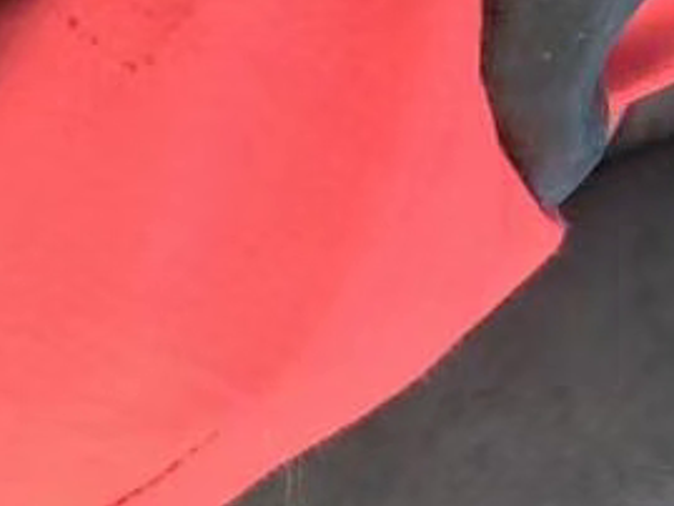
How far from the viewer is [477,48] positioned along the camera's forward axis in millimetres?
62

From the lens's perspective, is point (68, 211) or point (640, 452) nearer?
point (68, 211)

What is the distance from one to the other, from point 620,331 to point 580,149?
48.3 centimetres

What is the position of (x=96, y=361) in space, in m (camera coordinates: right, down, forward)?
(-0.015, 0.007, 0.061)

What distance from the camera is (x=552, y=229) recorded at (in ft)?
0.284

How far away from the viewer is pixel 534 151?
7.4 centimetres

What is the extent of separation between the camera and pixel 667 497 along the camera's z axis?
0.560m

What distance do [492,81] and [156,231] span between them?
2.4 centimetres

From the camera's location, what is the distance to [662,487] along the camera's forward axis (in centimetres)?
55.5

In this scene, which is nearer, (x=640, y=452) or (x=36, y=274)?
(x=36, y=274)

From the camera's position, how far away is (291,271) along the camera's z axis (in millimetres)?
62

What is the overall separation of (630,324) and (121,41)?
517 mm

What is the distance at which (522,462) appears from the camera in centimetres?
54.8

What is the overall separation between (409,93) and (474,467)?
0.512 m

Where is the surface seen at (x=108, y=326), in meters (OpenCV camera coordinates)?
(-0.014, 0.004, 0.060)

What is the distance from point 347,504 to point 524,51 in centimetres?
51.9

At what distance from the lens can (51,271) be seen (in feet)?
0.190

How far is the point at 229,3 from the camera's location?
0.053 metres

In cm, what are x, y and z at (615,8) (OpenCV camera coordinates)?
(1.8, -1.6, 6.3)

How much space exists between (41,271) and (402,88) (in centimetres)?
2.4
